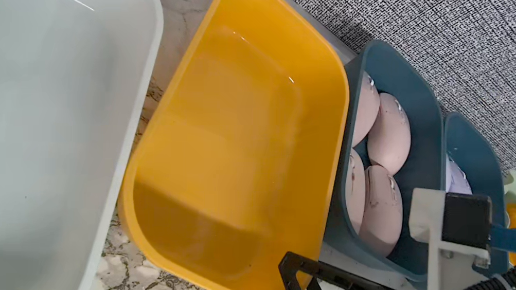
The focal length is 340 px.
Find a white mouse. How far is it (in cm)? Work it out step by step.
Pixel: (388, 145)
Opposite edges: (382, 165), (399, 104)
Size in pixels = √((399 - 382)² + (165 - 104)²) = 63 px
Real size ≈ 8.0 cm
Distance from the camera = focal length × real size / size in pixels = 340 × 8.0 / 63 = 43.2 cm
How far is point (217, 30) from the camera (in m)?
0.340
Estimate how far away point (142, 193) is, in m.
0.266
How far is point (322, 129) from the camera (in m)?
0.342
